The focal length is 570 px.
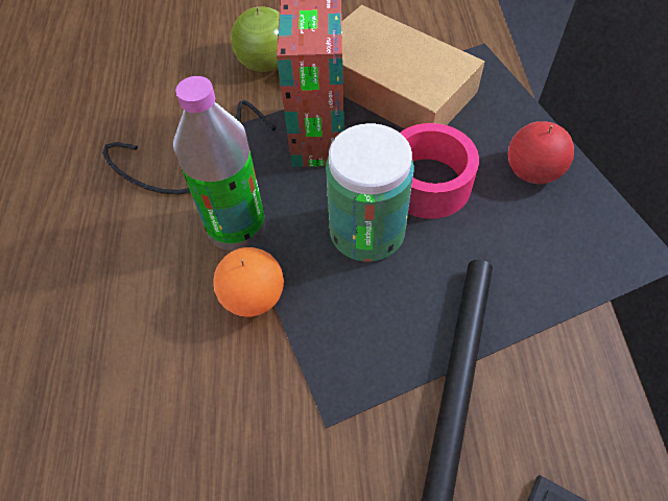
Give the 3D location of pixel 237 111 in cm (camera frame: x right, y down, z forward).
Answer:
(-12.4, -17.9, 73.3)

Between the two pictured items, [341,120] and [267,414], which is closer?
[267,414]

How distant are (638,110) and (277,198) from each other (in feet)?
2.67

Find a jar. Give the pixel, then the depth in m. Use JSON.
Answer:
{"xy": [368, 191], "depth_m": 0.511}

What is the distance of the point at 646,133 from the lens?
108.0 centimetres

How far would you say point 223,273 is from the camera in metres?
0.54

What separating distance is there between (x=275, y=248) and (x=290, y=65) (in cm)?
19.3

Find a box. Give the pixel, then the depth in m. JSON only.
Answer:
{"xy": [404, 71], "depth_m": 0.696}

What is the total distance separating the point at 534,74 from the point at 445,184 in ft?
4.54

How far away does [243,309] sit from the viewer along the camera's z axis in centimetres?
54.6

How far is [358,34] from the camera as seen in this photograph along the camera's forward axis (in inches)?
28.93

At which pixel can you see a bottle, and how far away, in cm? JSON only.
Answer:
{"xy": [217, 167], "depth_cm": 51.1}

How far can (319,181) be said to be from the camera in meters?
0.68

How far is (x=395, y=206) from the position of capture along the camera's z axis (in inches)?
21.10

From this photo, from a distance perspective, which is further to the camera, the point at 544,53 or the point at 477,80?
the point at 544,53

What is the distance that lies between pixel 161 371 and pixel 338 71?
342 millimetres

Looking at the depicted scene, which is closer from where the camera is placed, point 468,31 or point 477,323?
point 477,323

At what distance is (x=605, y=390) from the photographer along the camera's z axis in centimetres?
53.5

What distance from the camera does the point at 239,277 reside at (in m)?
0.54

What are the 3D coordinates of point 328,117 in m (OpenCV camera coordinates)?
(-0.006, -0.144, 0.618)
